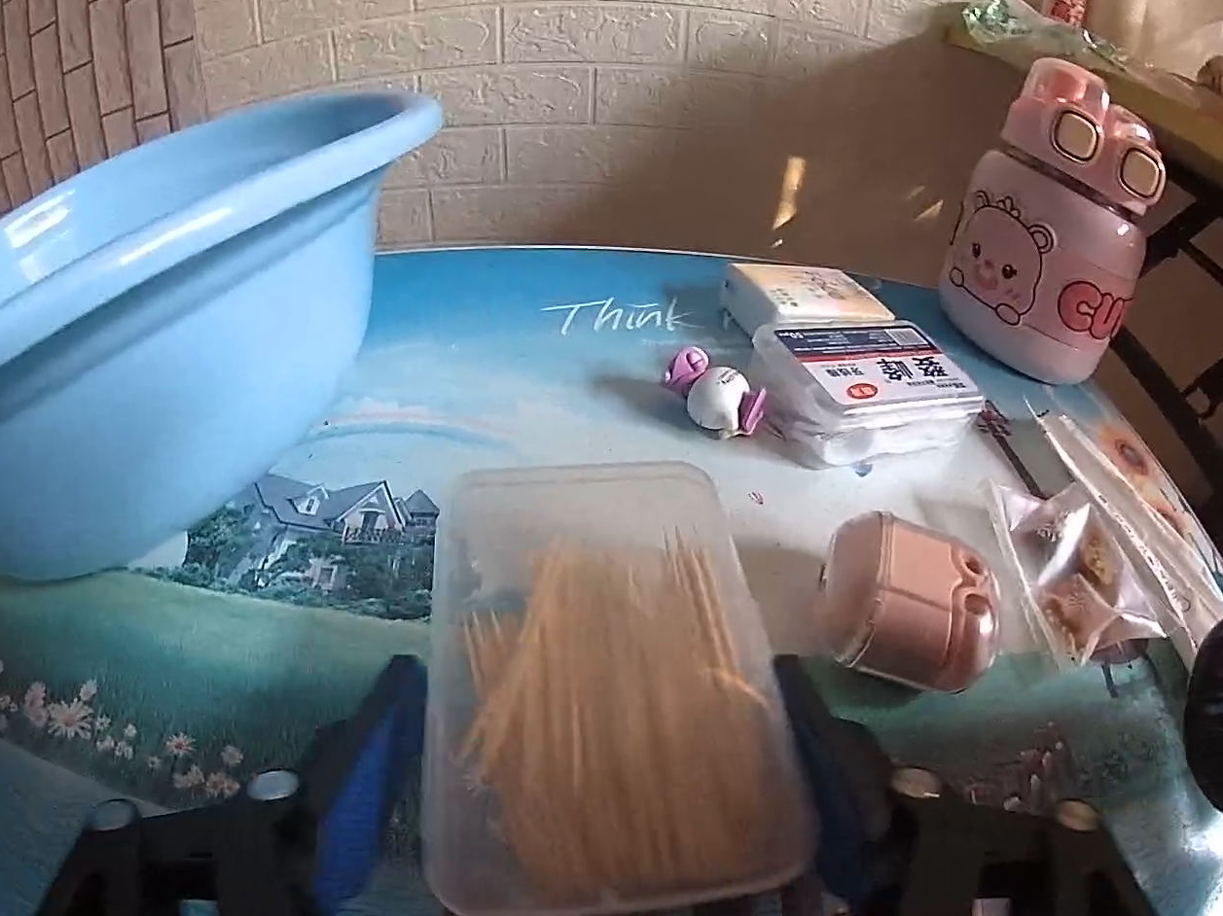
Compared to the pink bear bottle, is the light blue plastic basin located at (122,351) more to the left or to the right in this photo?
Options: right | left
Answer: left
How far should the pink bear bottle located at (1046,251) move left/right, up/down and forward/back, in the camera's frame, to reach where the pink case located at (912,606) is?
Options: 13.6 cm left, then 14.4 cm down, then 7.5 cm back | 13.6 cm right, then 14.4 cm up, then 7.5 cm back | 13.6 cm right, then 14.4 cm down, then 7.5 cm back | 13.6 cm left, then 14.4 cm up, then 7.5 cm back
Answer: 13.6 cm left, then 14.4 cm down, then 7.5 cm back
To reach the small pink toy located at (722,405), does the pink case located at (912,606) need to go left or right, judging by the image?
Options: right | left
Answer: left
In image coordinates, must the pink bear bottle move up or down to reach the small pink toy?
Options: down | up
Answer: down
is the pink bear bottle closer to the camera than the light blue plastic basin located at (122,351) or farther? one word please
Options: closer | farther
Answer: farther
